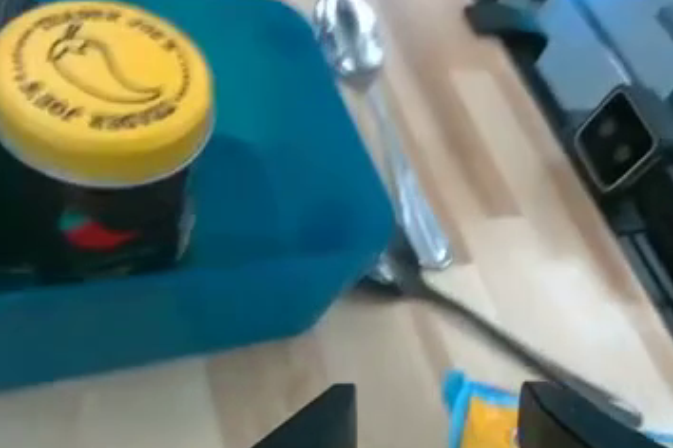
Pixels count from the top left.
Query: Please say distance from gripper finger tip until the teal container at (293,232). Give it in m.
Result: That's about 0.177 m.
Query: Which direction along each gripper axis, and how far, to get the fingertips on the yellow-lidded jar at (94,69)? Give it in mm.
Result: It's 77 mm left, 58 mm up and 50 mm forward.
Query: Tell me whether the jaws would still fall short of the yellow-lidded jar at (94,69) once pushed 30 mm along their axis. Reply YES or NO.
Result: YES
